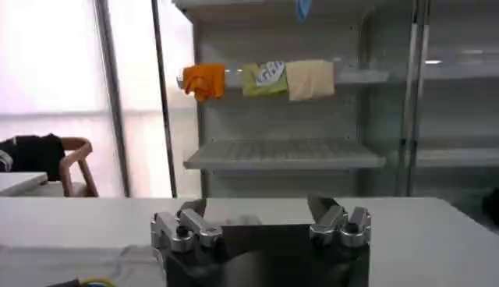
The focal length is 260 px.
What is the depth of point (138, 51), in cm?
171.5
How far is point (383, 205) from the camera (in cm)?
57.3
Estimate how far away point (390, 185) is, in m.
1.119
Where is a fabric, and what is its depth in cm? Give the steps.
Position in the image: (310, 77)
Endpoints: (288, 82), (333, 77)
Size in the image = √((333 − 288)² + (82 − 77)²) = 45 px
Physical size ≈ 18.4 cm
Distance = focal length × physical size ÷ size in the image = 260 × 18.4 ÷ 45 = 106.3 cm
